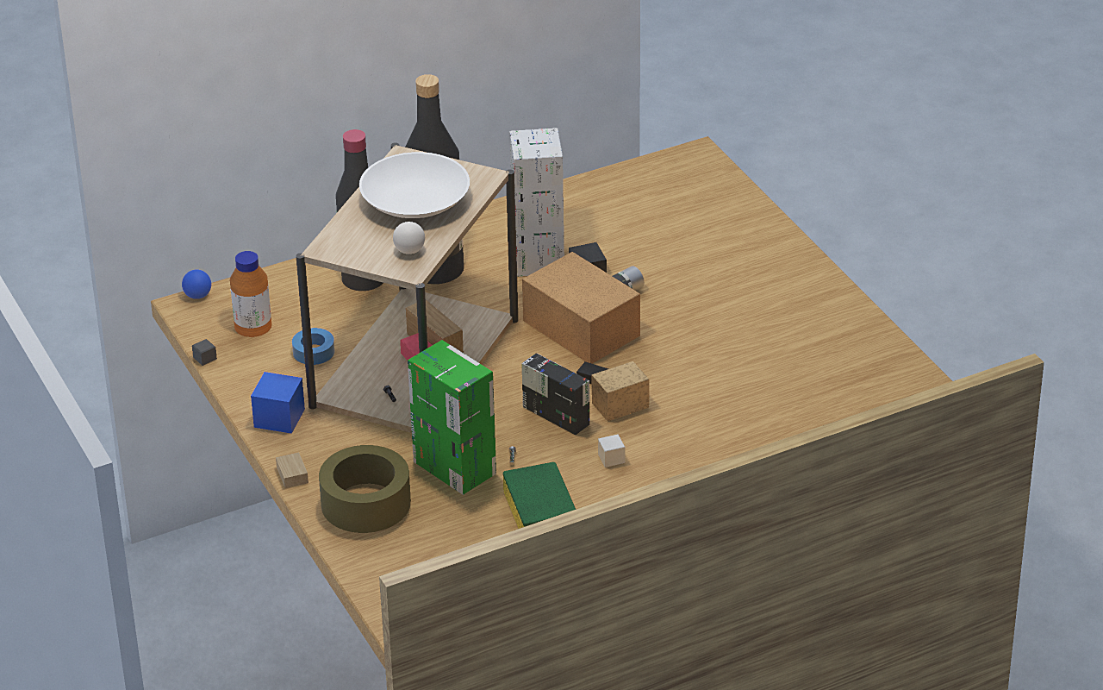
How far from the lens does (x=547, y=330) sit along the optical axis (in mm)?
3837

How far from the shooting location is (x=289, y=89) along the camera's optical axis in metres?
4.124

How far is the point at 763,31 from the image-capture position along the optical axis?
5622 mm

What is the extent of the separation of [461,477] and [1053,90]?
223.1 cm

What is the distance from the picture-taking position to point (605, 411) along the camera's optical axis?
3697 millimetres

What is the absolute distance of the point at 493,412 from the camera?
11.682ft

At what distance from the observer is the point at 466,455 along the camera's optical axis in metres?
3.560

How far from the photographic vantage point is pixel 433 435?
3.579 metres

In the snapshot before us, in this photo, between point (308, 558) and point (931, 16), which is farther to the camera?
point (931, 16)

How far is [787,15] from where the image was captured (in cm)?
566.9

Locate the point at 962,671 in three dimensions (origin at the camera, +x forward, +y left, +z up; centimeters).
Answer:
(382.2, -54.1, -42.9)

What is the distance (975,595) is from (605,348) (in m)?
0.575

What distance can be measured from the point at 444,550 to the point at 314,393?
32.9 centimetres

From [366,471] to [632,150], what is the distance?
105.6cm

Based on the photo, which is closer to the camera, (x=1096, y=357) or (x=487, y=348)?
(x=487, y=348)

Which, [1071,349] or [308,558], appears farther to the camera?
[1071,349]

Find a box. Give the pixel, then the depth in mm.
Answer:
(452, 417), 3526 mm

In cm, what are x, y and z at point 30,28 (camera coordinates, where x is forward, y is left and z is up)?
(567.2, 101.7, 61.6)
